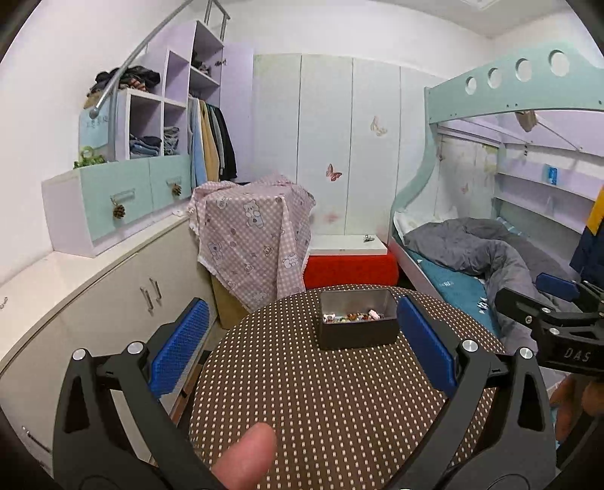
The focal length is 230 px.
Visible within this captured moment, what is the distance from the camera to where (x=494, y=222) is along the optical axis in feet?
4.516

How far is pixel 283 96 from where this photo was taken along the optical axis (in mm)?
1513

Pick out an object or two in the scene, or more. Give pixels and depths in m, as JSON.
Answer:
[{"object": "rectangular metal tin", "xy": [357, 328], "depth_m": 0.350}, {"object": "round worktop", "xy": [321, 396], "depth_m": 0.276}]

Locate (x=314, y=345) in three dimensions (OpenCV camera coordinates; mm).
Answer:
(20, 201, 381)

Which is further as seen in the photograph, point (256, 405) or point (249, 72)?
point (249, 72)

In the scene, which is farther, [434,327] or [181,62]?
[181,62]

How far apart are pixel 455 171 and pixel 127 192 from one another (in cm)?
220.9

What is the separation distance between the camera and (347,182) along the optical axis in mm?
1728

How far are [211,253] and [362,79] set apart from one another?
1.607 m

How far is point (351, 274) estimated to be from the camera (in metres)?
1.576

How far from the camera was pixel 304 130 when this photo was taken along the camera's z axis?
5.260 feet

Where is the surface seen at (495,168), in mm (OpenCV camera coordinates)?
(1818, -614, 1582)

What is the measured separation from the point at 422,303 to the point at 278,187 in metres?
1.065

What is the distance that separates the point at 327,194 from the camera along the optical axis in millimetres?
1759

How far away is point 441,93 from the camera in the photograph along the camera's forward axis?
1.215 metres

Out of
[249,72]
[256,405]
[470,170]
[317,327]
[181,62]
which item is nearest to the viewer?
[256,405]

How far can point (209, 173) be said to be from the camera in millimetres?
1228

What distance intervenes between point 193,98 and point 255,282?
1075 millimetres
